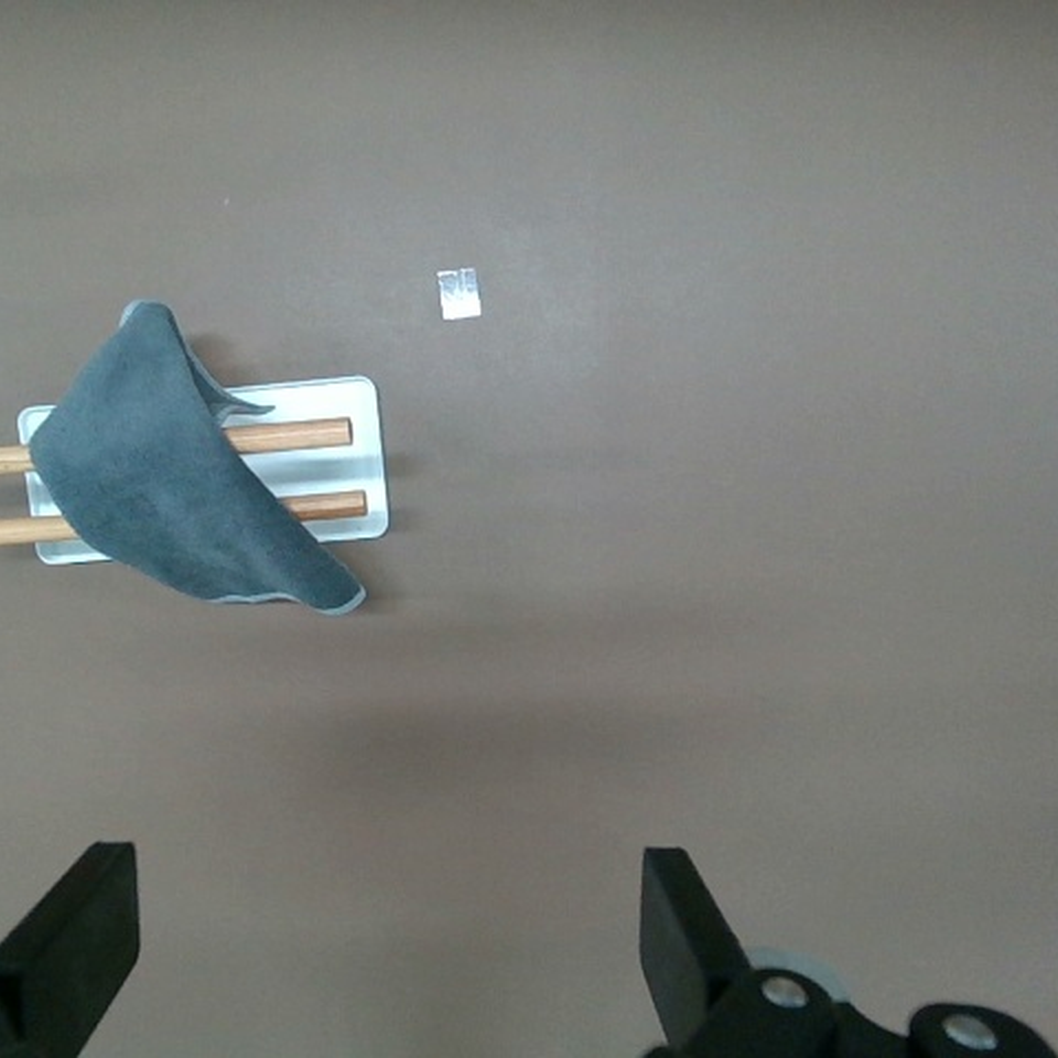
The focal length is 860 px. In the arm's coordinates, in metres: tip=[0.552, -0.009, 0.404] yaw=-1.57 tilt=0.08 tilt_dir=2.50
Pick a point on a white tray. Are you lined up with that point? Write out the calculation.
White tray: at (349, 468)
Where the gripper would land: (463, 535)
Offset right in the picture: about -0.075 m
Offset up in the picture: about 0.046 m
Picture right, in the arm's axes = (cos(yaw), sin(yaw)) = (cos(-1.57), sin(-1.57)) = (0.001, -1.000)
Picture up, in the arm's axes = (-sin(yaw), cos(yaw)) = (1.000, 0.001)
Move = offset right * picture right + offset up * picture up = -0.075 * (0.001, -1.000) + 0.046 * (1.000, 0.001) = (0.046, 0.075) m
New position = tip + move = (0.552, -0.009) + (0.046, 0.075) = (0.598, 0.066) m
Length of the move = sqrt(0.046^2 + 0.075^2) = 0.088 m
Lined up (within 0.02 m)? 0.088 >= 0.02, so no
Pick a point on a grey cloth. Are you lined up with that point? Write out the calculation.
Grey cloth: at (139, 468)
Where the gripper would land: (463, 535)
Offset right in the picture: about -0.160 m
Offset up in the picture: about 0.058 m
Picture right, in the arm's axes = (cos(yaw), sin(yaw)) = (cos(-1.57), sin(-1.57)) = (0.001, -1.000)
Picture up, in the arm's axes = (-sin(yaw), cos(yaw)) = (1.000, 0.001)
Move = offset right * picture right + offset up * picture up = -0.160 * (0.001, -1.000) + 0.058 * (1.000, 0.001) = (0.058, 0.160) m
New position = tip + move = (0.552, -0.009) + (0.058, 0.160) = (0.610, 0.151) m
Length of the move = sqrt(0.058^2 + 0.160^2) = 0.170 m
Lined up (within 0.02 m)? 0.170 >= 0.02, so no
